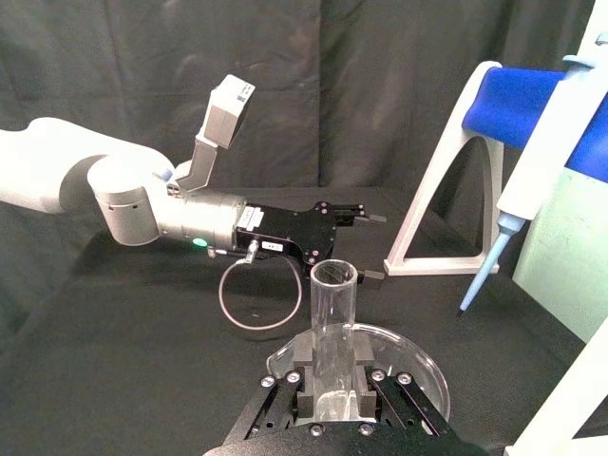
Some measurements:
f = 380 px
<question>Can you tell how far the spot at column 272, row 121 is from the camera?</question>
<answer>29.6 inches</answer>
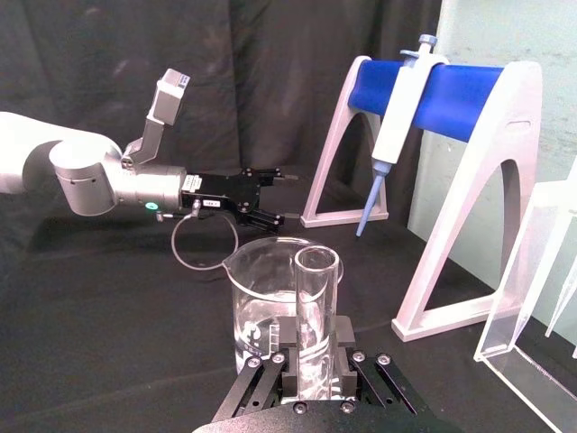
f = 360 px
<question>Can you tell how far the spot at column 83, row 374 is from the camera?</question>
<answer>12.9 inches</answer>
